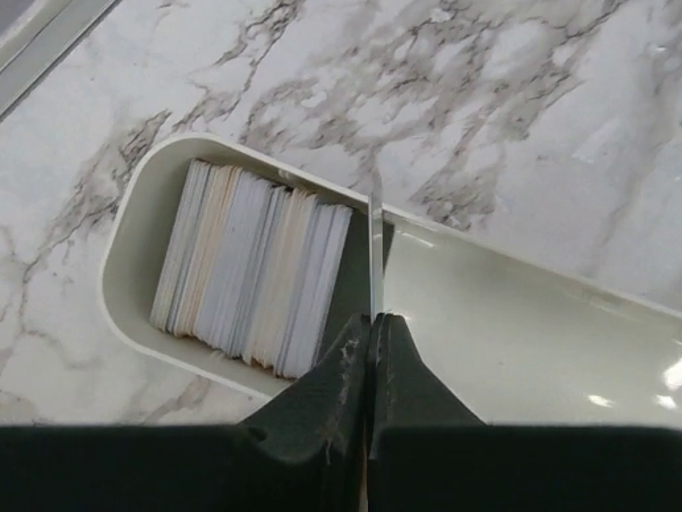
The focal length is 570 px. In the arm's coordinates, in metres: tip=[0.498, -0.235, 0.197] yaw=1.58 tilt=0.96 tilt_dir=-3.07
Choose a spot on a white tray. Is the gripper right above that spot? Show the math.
White tray: pixel (633, 368)
Going straight down, the gripper lands at: (418, 314)
Offset right in the picture ≈ 0.118 m
Offset up in the picture ≈ -0.030 m
Picture right, in the arm's axes = (cos(yaw), sin(yaw)) = (cos(1.58), sin(1.58)) = (-0.009, 1.000)
Picture up, in the arm's axes = (-sin(yaw), cos(yaw)) = (-1.000, -0.009)
Move = offset right * picture right + offset up * picture up = 0.118 * (-0.009, 1.000) + (-0.030) * (-1.000, -0.009) = (0.029, 0.118) m
New position = tip + move = (0.498, -0.235) + (0.029, 0.118) = (0.527, -0.117) m
Distance to move = sqrt(0.029^2 + 0.118^2) = 0.122 m
Lined up (within 0.02 m)? 0.122 >= 0.02, so no
